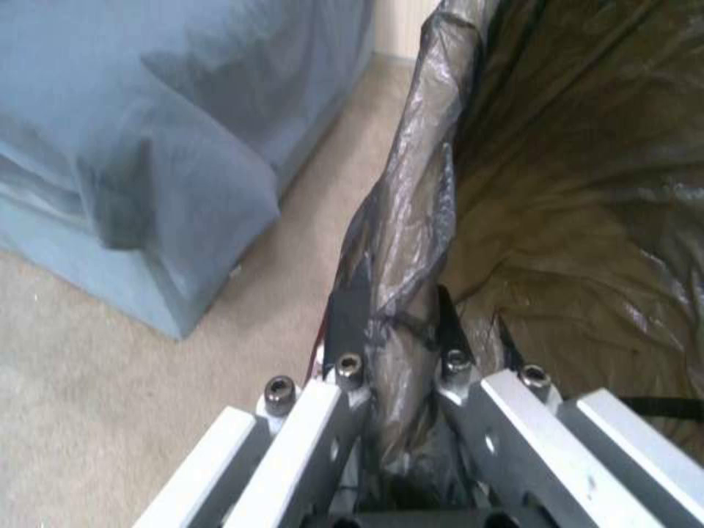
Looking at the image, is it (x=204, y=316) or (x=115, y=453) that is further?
(x=204, y=316)

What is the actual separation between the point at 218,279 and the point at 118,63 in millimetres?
179

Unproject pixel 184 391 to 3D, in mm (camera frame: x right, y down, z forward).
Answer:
(-223, 122, 477)

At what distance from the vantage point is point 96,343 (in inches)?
20.26

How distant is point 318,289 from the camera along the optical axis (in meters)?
0.56

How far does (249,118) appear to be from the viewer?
17.34 inches

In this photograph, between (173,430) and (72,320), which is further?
(72,320)

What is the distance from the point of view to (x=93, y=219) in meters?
0.31

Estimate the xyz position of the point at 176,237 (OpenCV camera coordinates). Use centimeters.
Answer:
(-17.8, -2.3, 36.4)

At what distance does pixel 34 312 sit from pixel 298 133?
17.57 inches

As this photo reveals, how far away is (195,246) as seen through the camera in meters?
0.37

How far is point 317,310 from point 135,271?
9.51 inches

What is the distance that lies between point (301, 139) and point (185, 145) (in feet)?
0.83

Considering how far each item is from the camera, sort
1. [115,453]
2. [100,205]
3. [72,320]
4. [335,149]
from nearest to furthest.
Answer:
[100,205]
[115,453]
[72,320]
[335,149]

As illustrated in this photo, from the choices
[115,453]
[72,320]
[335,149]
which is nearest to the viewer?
[115,453]

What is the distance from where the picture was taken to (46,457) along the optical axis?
1.410ft

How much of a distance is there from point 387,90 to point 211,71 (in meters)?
0.57

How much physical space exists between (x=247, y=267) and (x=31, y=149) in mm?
307

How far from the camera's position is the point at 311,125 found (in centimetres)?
59.2

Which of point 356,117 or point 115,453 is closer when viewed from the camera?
point 115,453

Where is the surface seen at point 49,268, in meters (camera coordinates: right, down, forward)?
(-0.480, 0.001, 0.567)

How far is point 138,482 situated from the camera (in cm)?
41.7

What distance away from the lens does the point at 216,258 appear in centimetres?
38.9
